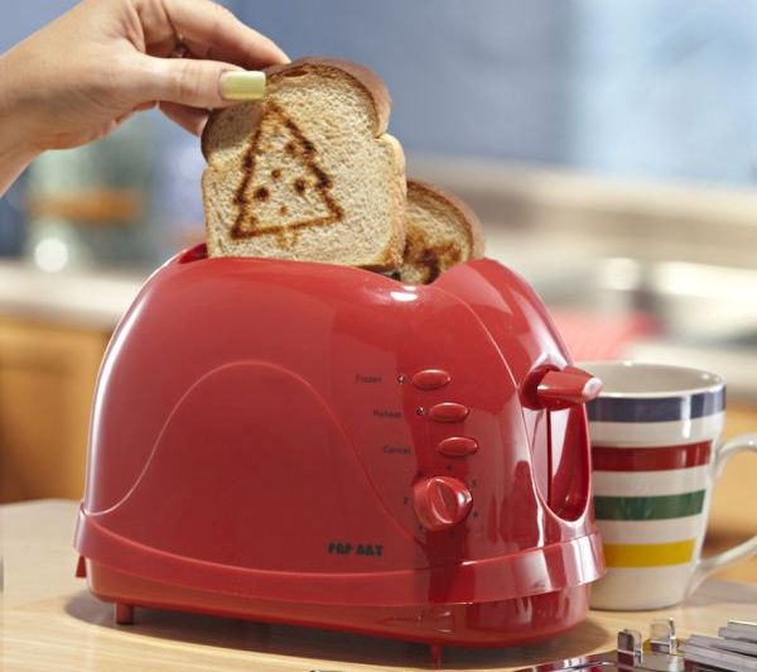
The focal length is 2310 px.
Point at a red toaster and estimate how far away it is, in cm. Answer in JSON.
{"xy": [343, 455], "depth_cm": 113.5}
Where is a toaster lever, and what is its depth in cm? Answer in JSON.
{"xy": [567, 388], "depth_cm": 113.2}
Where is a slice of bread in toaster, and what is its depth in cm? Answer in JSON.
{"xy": [308, 169], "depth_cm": 121.5}
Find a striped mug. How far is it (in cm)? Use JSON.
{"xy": [656, 480], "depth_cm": 121.9}
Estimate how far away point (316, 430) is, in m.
1.14
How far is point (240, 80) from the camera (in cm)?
121.1
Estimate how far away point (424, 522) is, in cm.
111.8
